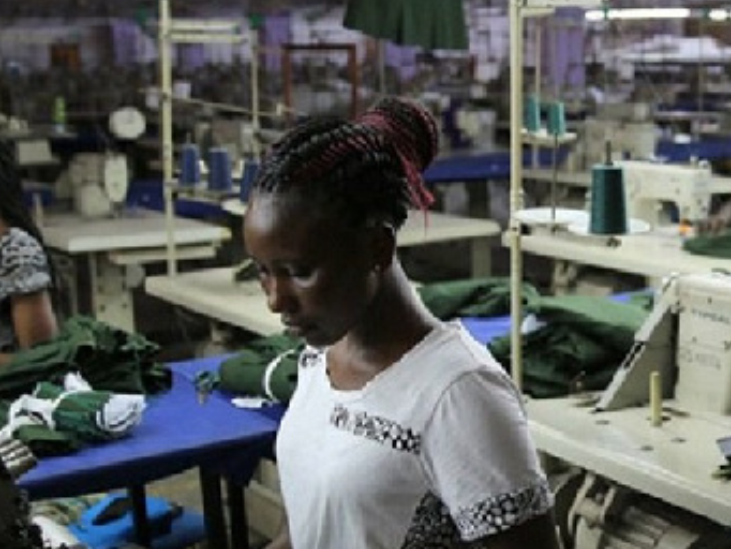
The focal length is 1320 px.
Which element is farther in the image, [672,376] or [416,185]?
[672,376]

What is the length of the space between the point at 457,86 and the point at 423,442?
10102 mm

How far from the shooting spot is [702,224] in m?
5.17

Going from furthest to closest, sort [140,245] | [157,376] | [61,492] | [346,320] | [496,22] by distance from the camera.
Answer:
[496,22], [140,245], [157,376], [61,492], [346,320]

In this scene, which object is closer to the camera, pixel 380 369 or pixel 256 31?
pixel 380 369

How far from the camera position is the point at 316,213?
160cm

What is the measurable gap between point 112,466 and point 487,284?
163 centimetres

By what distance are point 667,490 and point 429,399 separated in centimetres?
95

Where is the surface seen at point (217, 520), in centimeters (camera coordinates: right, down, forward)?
(-35, 58, 315)

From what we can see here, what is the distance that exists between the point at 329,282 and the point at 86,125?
8.82m

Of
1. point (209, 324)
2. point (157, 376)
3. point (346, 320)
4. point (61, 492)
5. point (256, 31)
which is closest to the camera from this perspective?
point (346, 320)

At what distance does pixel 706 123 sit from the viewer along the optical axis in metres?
10.9

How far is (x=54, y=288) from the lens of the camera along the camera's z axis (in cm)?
342

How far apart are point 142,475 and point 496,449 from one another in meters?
1.36

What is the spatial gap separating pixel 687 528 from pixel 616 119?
23.5 ft

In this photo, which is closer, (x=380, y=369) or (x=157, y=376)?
(x=380, y=369)

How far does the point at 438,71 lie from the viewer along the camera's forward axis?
37.6 feet

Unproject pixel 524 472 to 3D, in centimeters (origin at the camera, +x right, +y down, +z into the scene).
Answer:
(19, 24, 157)

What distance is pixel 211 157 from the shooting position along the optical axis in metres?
5.52

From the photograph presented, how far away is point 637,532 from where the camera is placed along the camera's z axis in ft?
8.19

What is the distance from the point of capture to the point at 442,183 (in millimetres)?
9399

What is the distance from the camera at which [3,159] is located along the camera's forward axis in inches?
133

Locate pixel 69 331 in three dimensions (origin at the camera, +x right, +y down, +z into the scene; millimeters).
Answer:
(-725, 140, 3272)
